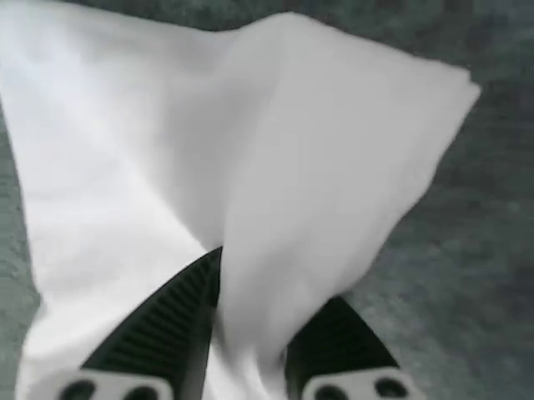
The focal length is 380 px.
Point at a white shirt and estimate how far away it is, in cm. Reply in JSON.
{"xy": [317, 125], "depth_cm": 12.2}
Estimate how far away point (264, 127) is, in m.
0.125
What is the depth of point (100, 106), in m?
0.129
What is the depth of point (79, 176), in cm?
13.7
